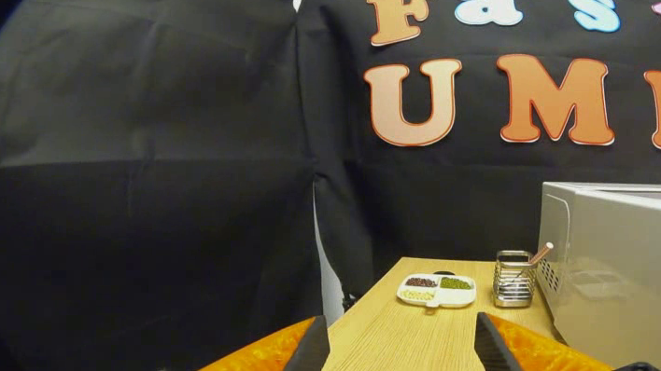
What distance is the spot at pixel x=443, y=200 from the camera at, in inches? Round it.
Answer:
35 in
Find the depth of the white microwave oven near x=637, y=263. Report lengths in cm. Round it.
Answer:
16 cm
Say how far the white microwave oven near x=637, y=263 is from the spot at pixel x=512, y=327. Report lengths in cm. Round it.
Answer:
21 cm
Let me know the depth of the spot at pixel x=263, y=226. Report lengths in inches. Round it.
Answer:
33 in
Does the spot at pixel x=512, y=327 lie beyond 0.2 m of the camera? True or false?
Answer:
False
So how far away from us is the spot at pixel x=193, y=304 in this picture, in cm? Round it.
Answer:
62 cm
